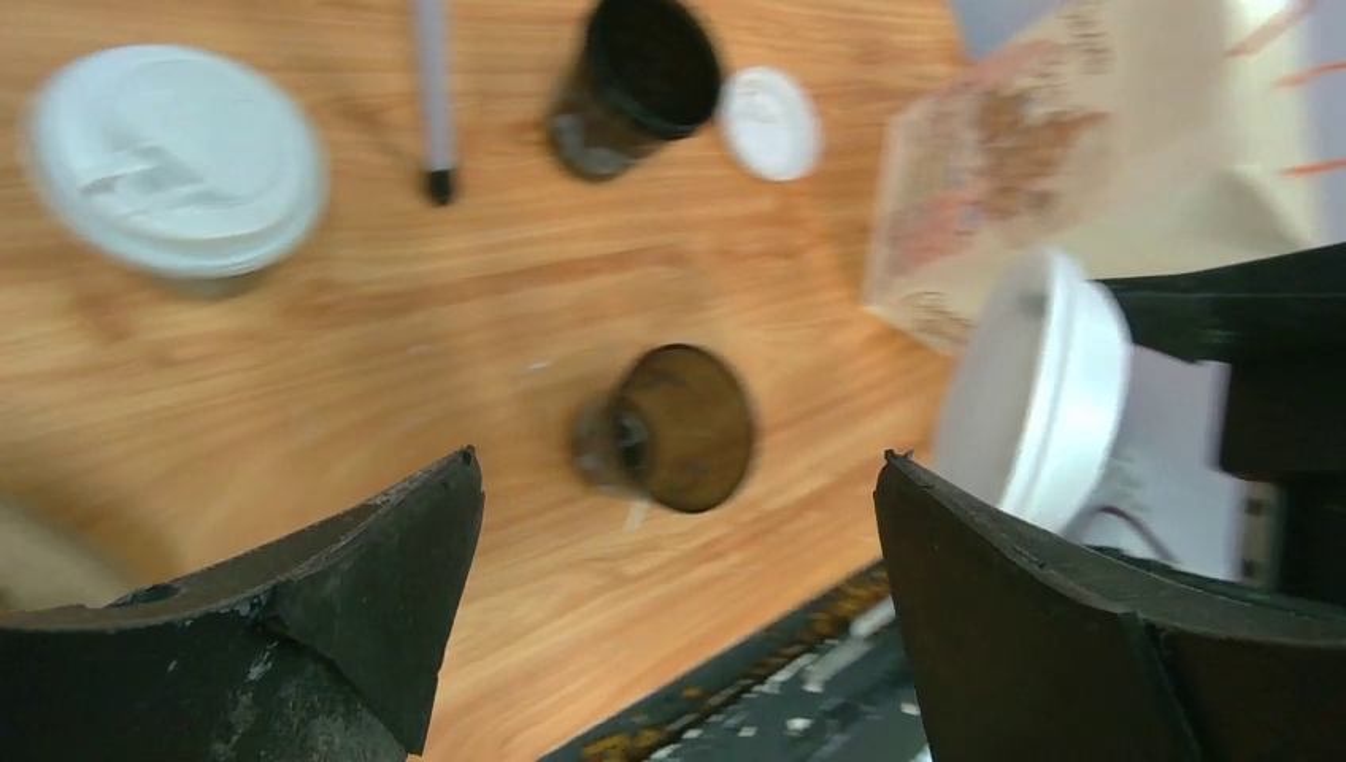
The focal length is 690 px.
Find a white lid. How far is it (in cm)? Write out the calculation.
Location: (180, 167)
Edge pixels: (178, 46), (178, 277)
Size in the image = 277 − 46 = 231 px
True size ≈ 8.7 cm
Distance from the camera = focal length × true size ÷ size in the image = 690 × 8.7 ÷ 231 = 26.0 cm
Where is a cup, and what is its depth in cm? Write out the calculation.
Location: (619, 111)
Edge pixels: (573, 65), (707, 122)
Size in the image = √((707 − 573)² + (122 − 65)²) = 146 px
True size ≈ 8.1 cm
Distance from the camera = focal length × true size ÷ size in the image = 690 × 8.1 ÷ 146 = 38.3 cm
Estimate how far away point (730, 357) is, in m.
0.50
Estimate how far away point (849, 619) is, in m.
0.52
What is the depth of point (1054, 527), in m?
0.17
